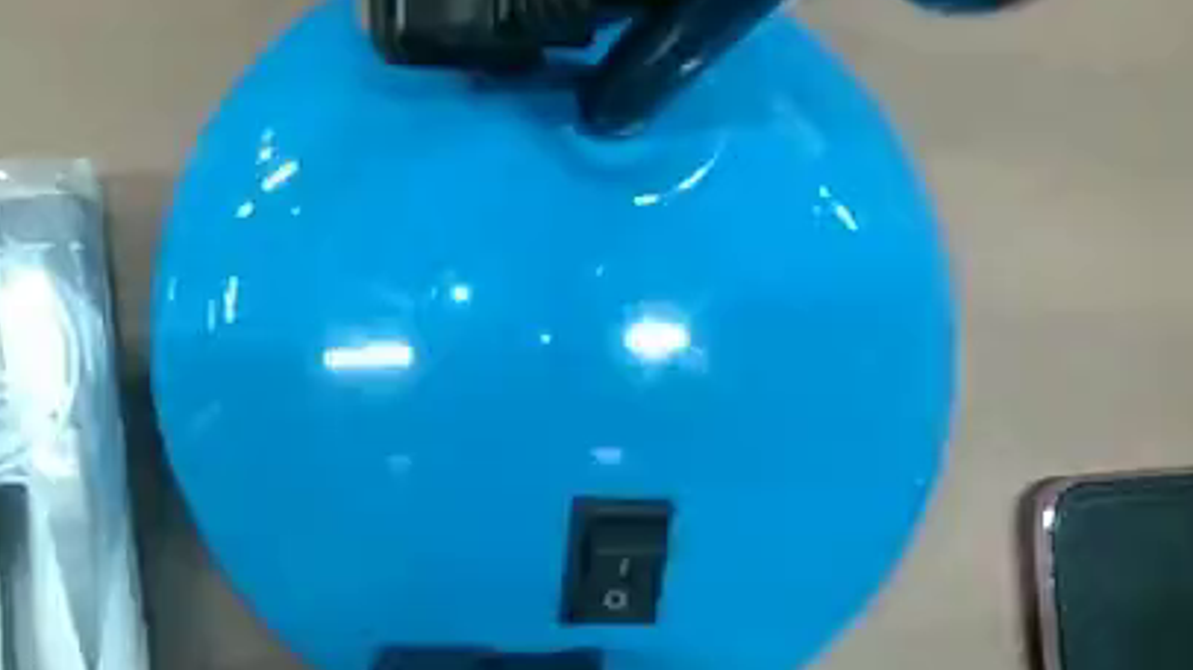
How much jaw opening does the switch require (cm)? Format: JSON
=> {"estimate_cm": 1.4}
